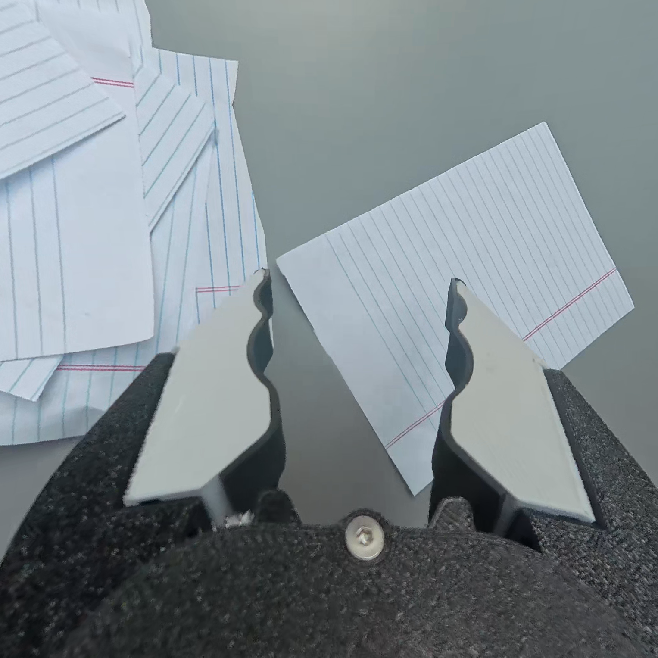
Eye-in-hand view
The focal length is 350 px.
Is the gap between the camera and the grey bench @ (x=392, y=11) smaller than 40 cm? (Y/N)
Y.

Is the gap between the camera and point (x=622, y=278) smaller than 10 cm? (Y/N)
N.

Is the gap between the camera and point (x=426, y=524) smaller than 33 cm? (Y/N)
Y.

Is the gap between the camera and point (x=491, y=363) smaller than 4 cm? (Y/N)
N.

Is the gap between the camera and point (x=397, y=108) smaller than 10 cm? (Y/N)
N.

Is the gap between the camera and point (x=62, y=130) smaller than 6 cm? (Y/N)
N.

